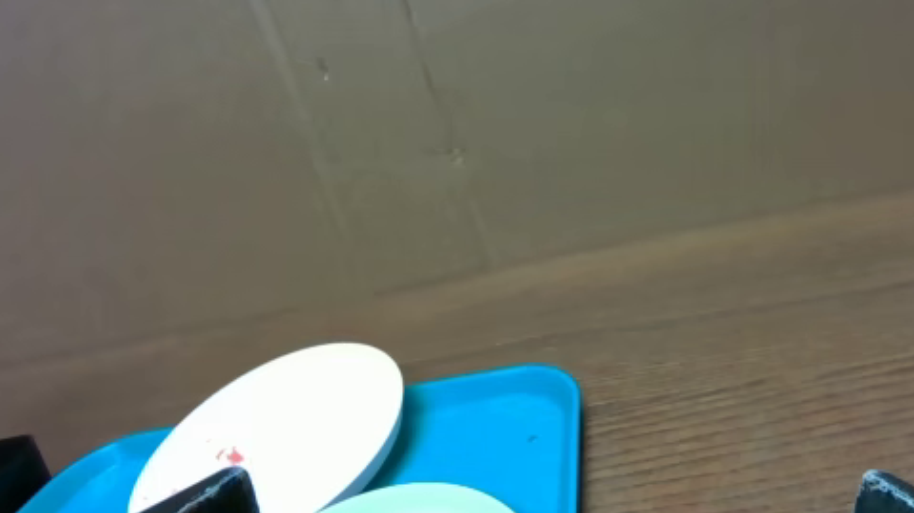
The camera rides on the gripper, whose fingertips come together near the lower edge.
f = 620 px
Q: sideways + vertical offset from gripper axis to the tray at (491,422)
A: 4.3 cm to the left, 19.3 cm down.
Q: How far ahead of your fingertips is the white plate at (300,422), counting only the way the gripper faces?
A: 30.0 cm.
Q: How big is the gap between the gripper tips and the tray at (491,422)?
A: 33.3 cm.
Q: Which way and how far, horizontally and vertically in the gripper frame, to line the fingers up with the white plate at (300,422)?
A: 18.9 cm to the left, 21.9 cm down.
